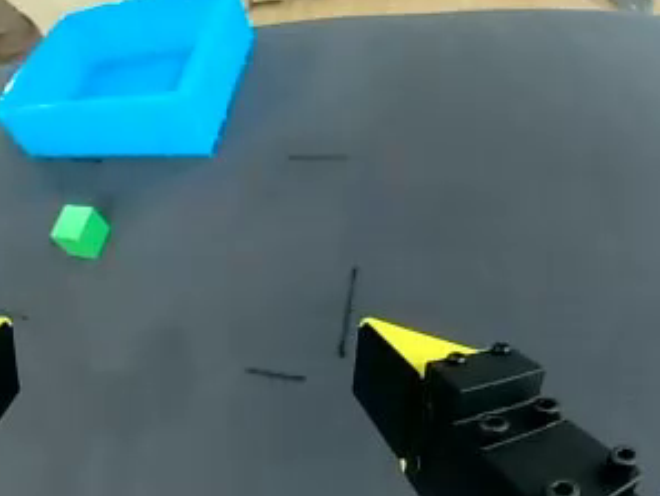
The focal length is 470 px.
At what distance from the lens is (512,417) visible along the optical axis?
0.08 m

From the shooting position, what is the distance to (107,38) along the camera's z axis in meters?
0.44

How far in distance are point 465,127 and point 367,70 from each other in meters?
0.11

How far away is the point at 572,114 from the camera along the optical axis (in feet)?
1.07

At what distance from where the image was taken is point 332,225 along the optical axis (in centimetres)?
31.9

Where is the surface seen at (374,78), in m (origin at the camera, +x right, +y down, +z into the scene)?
(0.042, -0.141, 0.384)

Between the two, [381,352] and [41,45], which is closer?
[381,352]

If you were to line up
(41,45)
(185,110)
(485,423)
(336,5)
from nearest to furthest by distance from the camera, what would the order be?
(485,423), (185,110), (41,45), (336,5)

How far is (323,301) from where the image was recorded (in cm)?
29.3

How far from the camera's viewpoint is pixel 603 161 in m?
0.30

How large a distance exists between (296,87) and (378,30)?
107 mm

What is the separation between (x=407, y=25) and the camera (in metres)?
0.41

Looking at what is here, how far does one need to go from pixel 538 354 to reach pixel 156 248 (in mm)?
271

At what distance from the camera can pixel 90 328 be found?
0.30 meters

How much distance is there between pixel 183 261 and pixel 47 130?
18.9 cm

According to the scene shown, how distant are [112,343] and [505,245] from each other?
10.54 inches

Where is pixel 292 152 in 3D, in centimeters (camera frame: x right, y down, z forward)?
(-2.9, -7.4, 35.9)

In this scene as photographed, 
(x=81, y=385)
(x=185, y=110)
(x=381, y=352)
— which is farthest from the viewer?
(x=185, y=110)

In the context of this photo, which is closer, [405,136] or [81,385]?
[81,385]

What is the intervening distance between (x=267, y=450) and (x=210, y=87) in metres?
0.27

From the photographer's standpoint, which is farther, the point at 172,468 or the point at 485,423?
the point at 172,468

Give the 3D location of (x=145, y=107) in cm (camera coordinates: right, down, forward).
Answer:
(-13.6, -10.4, 31.9)

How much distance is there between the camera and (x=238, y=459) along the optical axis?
0.25m
